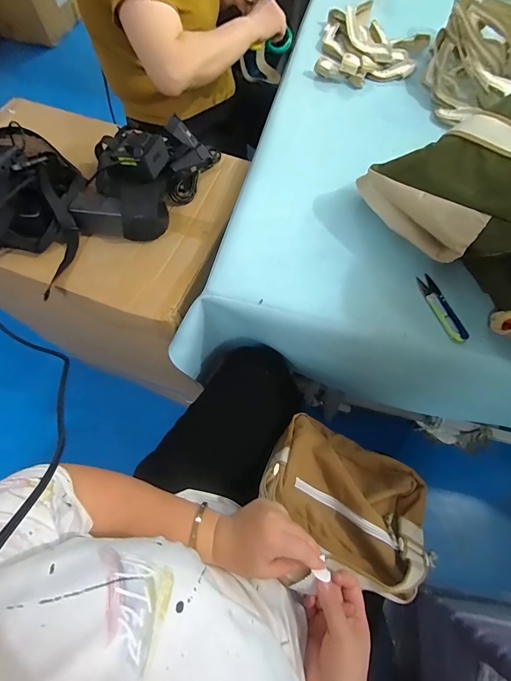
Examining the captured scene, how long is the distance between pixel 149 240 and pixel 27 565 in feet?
1.644

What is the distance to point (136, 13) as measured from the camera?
57.8 cm

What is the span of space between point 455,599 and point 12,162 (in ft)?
5.326

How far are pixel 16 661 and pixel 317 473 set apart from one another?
1.383ft

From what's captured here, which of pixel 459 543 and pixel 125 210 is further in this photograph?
pixel 459 543

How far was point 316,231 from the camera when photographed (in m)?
0.539

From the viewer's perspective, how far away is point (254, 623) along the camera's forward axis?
28.4 cm

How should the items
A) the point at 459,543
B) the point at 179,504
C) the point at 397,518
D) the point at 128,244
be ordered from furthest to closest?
the point at 459,543, the point at 128,244, the point at 397,518, the point at 179,504

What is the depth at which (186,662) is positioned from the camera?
9.17 inches

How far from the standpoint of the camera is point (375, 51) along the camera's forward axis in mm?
733

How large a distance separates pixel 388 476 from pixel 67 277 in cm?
64.7

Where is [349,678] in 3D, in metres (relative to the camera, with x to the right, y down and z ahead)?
(0.094, 0.337, 0.325)

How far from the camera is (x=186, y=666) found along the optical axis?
23.1 cm

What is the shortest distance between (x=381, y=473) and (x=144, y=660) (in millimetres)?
451

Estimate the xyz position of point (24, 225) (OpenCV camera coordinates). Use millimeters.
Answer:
(-396, -197, 560)

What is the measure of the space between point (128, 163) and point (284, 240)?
1.035 feet

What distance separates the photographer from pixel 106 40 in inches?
28.36

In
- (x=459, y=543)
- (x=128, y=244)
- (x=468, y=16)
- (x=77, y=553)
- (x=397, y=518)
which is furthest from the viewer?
(x=459, y=543)

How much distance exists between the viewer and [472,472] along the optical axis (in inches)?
44.88

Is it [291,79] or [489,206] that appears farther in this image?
[291,79]

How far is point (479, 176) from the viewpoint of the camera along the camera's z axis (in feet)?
1.372

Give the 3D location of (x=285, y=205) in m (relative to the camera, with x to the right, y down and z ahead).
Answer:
(0.051, -0.230, 0.555)

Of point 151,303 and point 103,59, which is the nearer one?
point 151,303
